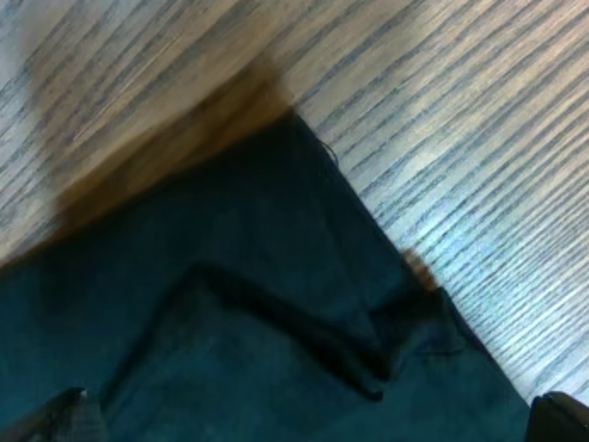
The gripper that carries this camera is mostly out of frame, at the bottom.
Along the line the hand is pointing, how far ahead of the fingertips does the dark fabric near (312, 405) lie? Give it in centimeters. Just the number.
Answer: 6.5
